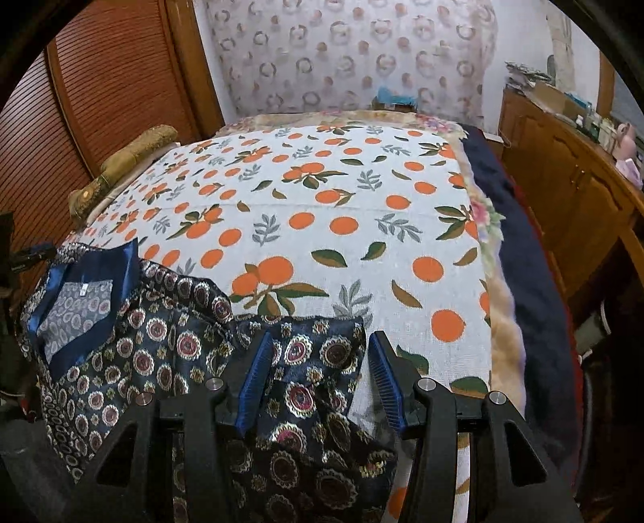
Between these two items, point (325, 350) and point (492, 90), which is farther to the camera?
point (492, 90)

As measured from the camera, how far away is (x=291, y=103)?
63.36 inches

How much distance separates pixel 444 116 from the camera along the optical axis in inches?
55.65

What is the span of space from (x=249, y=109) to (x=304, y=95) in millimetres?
477

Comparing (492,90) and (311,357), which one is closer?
(311,357)

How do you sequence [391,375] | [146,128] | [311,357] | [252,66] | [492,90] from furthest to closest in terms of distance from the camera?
[252,66] → [492,90] → [146,128] → [311,357] → [391,375]

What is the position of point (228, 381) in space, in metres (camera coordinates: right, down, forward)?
(-0.032, 0.037, 0.077)

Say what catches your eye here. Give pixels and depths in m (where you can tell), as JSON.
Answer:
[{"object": "sleeve", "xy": [314, 362], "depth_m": 0.117}, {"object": "bed", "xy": [342, 225]}]

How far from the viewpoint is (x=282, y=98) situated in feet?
5.198

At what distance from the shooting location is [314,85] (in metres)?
1.469

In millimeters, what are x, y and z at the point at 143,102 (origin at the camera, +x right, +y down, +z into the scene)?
(-756, -729, 673)

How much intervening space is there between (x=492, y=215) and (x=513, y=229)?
0.058 meters

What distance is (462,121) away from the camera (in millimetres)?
1398

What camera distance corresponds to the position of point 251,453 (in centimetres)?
8.2

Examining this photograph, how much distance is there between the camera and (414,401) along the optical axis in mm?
70

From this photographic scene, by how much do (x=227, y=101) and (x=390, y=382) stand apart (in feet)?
7.558

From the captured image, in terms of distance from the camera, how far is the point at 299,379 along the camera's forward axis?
0.364 ft

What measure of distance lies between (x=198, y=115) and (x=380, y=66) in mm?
1243
